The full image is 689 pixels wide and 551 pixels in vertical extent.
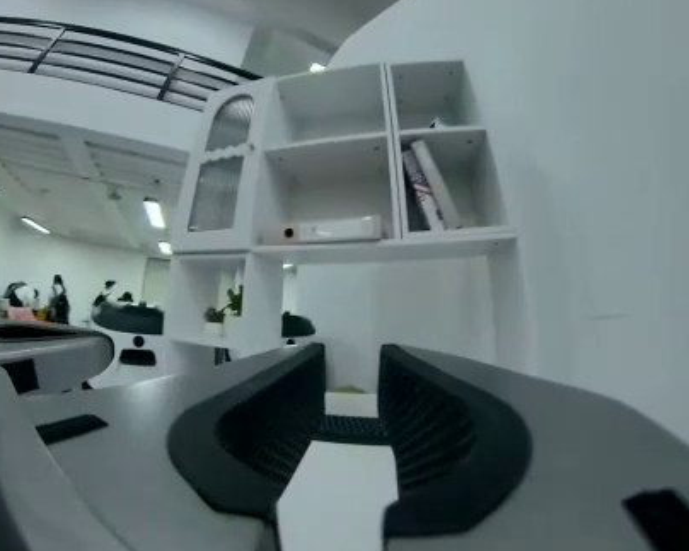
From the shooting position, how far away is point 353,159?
0.764 m

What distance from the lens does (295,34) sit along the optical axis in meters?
2.556

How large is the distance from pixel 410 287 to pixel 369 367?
0.487 m

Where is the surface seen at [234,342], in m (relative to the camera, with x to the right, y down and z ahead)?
(-0.297, 0.188, 0.690)

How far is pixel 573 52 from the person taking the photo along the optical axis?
0.479 meters

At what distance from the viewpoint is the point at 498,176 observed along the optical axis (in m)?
0.570

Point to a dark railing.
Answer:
(53, 50)

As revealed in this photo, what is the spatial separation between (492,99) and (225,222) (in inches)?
42.86

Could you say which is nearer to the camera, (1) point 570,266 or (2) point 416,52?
(1) point 570,266

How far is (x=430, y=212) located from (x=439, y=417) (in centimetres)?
60.6

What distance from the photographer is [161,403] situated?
65 mm

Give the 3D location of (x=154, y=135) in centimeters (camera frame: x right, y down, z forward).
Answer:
(-157.4, -104.7, 162.6)

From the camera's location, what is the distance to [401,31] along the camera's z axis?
1234 millimetres

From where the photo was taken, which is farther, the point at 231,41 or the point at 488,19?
the point at 231,41

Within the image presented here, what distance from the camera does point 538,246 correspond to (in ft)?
2.264

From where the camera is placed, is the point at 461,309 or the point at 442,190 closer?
the point at 442,190

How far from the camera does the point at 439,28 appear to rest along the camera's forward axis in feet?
3.176

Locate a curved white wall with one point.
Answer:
(669,115)

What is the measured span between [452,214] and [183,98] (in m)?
2.710

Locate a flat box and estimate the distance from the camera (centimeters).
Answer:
(326, 227), 63.7 centimeters
